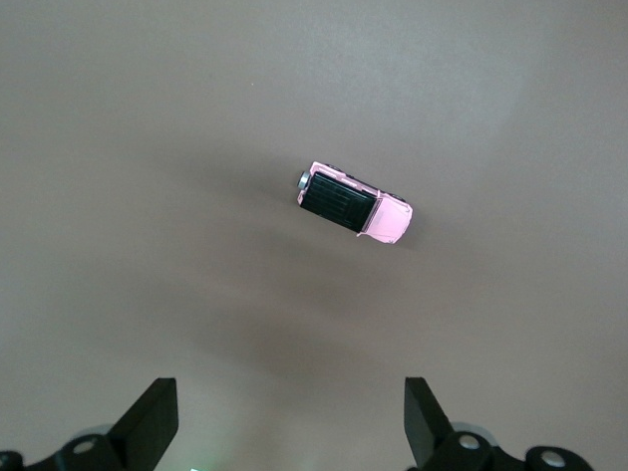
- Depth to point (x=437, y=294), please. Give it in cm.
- Roughly 47.8 cm.
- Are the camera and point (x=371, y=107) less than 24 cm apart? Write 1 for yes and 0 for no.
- 0
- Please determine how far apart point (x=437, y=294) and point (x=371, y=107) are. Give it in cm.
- Roughly 23.9 cm.
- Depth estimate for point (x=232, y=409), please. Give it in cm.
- Roughly 54.8 cm.
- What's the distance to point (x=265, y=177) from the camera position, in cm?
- Roughly 45.2 cm.
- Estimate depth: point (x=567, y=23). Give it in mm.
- Roughly 386 mm.
